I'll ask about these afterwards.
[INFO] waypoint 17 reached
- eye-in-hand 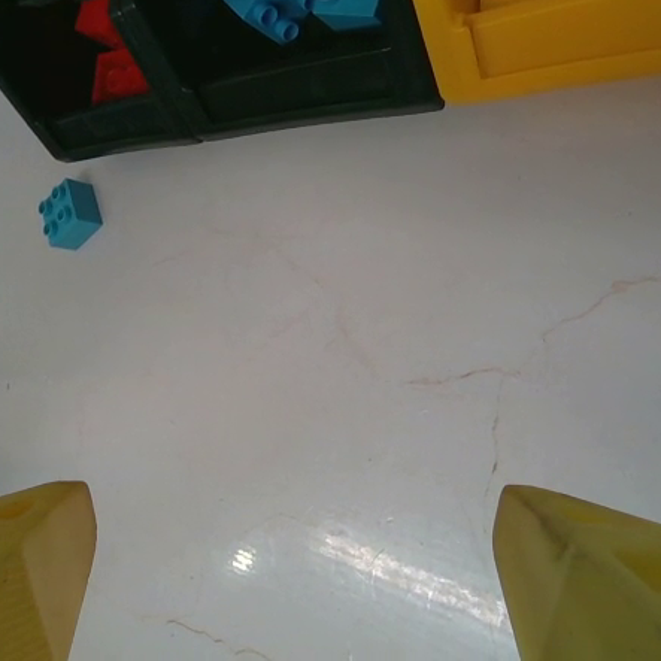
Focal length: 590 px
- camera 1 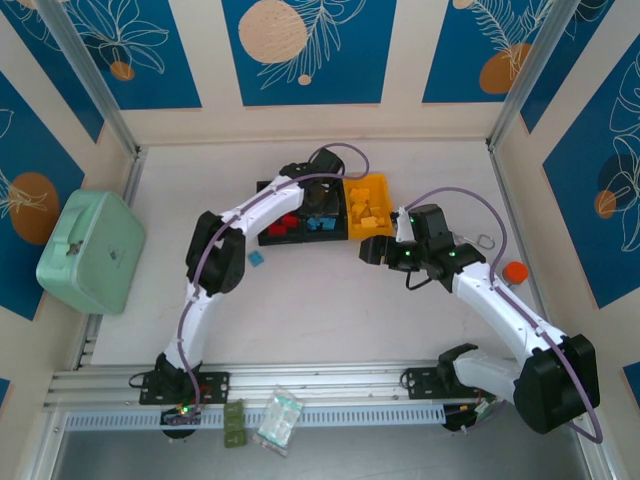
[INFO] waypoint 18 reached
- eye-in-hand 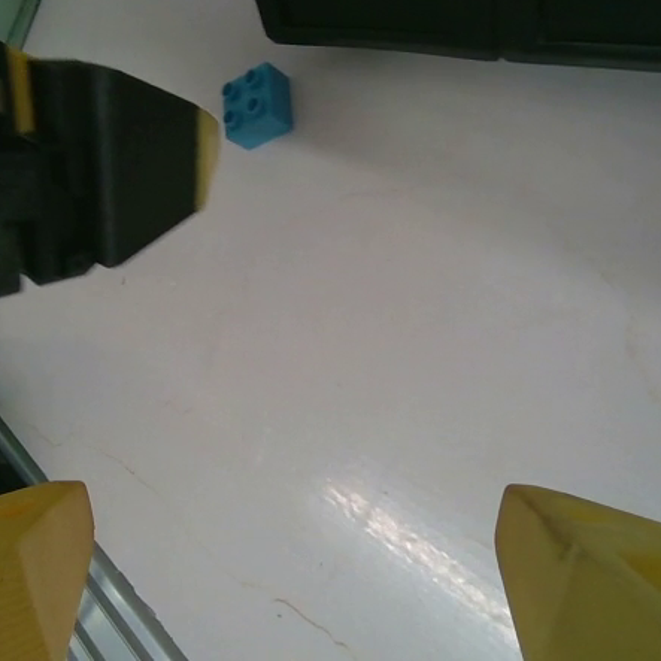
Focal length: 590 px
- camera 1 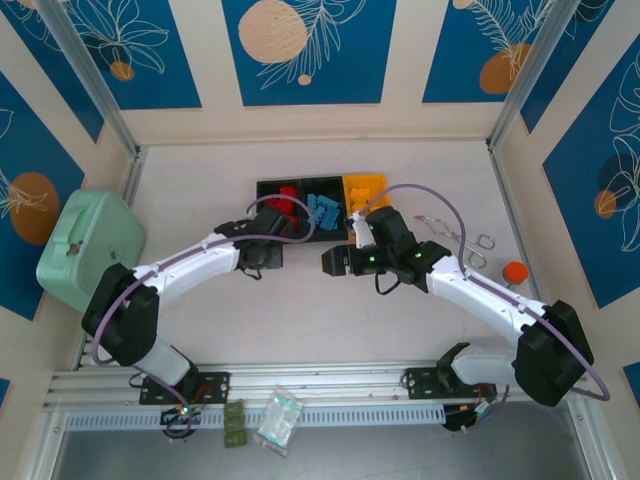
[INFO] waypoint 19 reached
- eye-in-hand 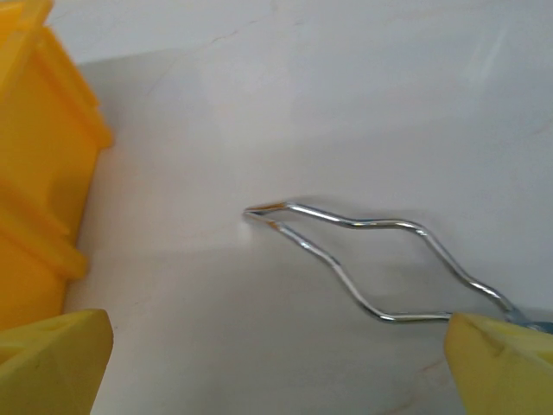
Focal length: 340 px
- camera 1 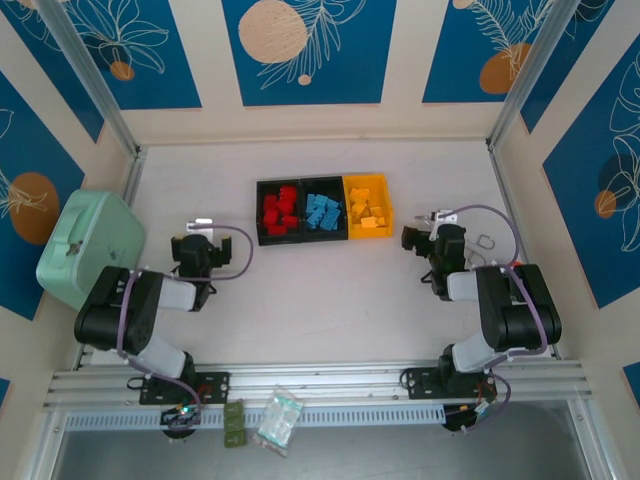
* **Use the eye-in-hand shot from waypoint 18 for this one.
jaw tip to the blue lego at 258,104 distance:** 24.4 centimetres
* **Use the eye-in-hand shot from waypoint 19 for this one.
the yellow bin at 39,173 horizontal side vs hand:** left
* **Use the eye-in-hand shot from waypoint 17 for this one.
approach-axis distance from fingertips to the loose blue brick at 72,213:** 27.2 centimetres
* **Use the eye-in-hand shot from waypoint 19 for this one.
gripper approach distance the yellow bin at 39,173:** 7.2 centimetres
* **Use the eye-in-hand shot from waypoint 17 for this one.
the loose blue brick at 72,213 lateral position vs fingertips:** left 13.4 centimetres
